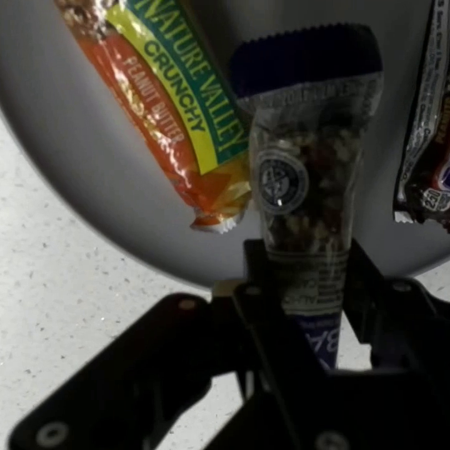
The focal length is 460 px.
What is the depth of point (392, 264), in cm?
23.0
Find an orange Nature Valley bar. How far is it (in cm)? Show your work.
Position in the image: (170, 112)
Opposite edges: (131, 121), (216, 68)
Size in pixels = √((216 − 131)² + (121 − 68)²) = 100 px
Actual size ≈ 3.7 cm
Depth = focal length × actual size ÷ size in pixels = 460 × 3.7 ÷ 100 = 17.0 cm
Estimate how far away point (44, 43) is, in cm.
17.2
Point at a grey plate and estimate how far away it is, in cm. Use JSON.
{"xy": [114, 200], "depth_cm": 20.1}
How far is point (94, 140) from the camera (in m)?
0.19
